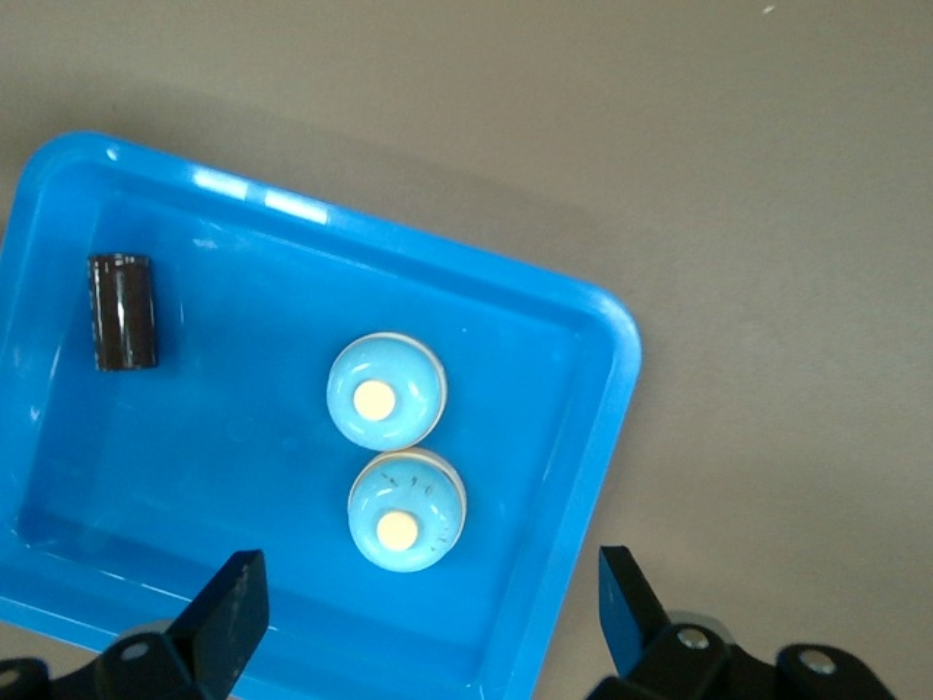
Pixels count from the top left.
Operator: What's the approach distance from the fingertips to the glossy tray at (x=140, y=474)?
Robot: 15.9 cm
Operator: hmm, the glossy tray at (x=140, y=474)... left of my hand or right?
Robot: left
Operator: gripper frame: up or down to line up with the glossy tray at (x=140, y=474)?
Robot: down
